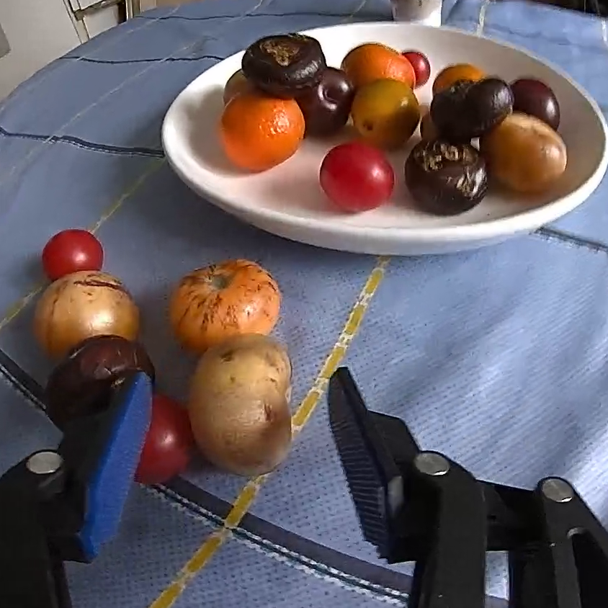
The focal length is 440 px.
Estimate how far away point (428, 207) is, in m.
0.185
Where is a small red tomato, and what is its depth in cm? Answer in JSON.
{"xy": [73, 255], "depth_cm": 19.9}
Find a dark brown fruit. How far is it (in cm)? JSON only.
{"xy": [98, 374], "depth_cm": 13.3}
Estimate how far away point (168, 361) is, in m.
0.173
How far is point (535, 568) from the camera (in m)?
0.048
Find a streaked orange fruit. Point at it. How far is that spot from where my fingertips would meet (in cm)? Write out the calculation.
Where the fingertips would meet: at (245, 388), depth ≈ 12.9 cm
Streaked orange fruit: at (225, 305), depth ≈ 15.1 cm
Ahead = object depth − fingertip depth = 15.1 − 12.9 = 2.2 cm
Right of the fingertips ≈ -0.6 cm
Down from the fingertips ≈ -2.3 cm
Distance = √(ahead² + right² + down²) = √(2.2² + (-0.6)² + (-2.3)²) = 3.2 cm
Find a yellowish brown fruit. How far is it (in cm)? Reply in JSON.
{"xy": [242, 406], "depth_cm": 11.7}
